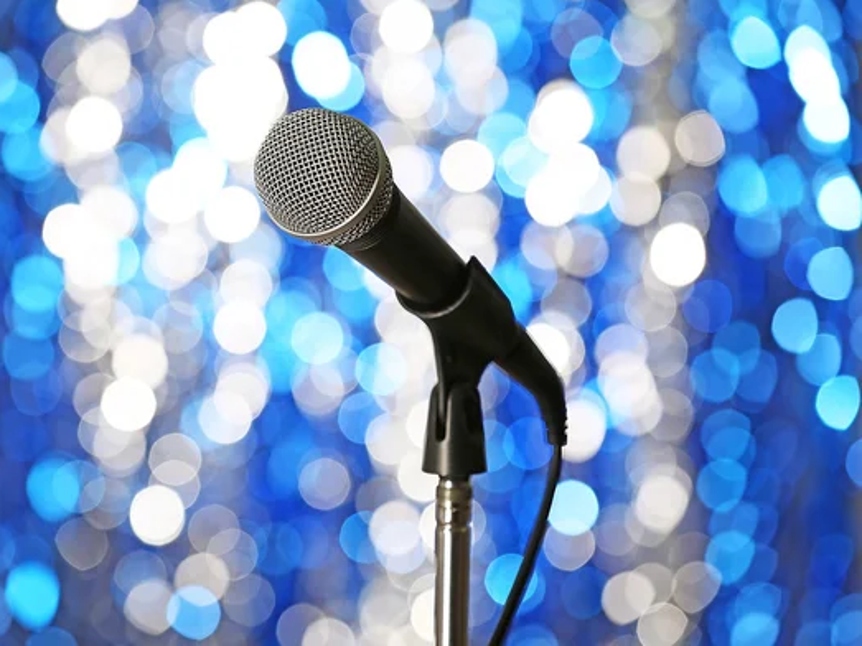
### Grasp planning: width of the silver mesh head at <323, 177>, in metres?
0.050 meters.

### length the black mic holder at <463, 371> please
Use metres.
0.084 meters.

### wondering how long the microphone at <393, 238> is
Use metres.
0.143 meters.

